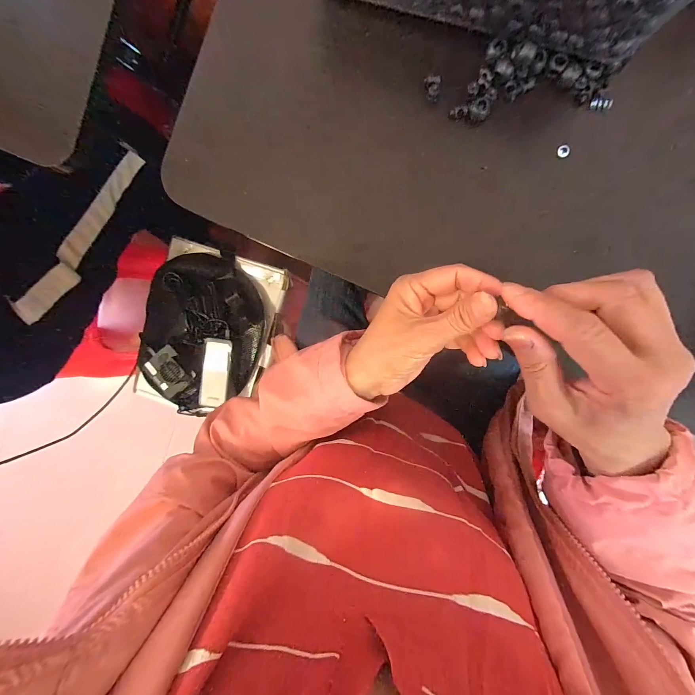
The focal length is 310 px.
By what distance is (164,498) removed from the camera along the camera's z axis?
0.821ft

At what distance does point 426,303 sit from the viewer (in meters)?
0.232

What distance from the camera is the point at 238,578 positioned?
17.7cm

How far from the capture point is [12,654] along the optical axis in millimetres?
142

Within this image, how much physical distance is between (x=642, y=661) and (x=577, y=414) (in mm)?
141

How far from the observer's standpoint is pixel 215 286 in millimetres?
559

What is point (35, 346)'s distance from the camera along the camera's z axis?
0.521 m

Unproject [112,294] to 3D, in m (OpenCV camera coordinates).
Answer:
(-0.913, -0.205, 1.200)

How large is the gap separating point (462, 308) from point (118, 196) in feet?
2.112

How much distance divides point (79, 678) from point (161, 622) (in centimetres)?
3.3

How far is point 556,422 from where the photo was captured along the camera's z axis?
0.193 meters

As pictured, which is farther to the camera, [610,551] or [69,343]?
[69,343]

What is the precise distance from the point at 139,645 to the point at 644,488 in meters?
0.303

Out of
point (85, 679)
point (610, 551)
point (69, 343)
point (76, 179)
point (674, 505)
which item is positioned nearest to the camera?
point (85, 679)

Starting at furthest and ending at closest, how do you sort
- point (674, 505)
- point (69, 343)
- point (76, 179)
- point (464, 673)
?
point (69, 343), point (76, 179), point (674, 505), point (464, 673)

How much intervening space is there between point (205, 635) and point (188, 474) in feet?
0.428

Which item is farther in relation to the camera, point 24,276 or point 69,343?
point 69,343

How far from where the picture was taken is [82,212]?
51.9cm

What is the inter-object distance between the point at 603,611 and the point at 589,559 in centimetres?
3.3

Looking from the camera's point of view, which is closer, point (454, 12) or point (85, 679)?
point (85, 679)

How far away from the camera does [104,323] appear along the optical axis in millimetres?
1173

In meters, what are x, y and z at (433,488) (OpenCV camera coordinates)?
(0.082, 0.135, 0.296)

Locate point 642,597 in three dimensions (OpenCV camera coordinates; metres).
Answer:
(0.232, 0.196, 0.242)
